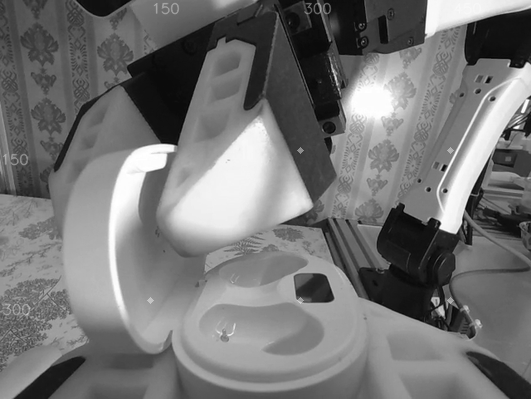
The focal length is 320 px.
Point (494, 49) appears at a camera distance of 35.2 cm.
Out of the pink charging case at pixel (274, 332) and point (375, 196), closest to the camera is the pink charging case at pixel (274, 332).
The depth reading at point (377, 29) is 19.6 cm.
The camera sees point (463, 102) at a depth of 36.7 cm.
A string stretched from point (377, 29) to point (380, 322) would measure 18.7 cm.
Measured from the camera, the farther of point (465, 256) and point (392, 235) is point (465, 256).
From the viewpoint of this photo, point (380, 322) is 7.0 cm away.
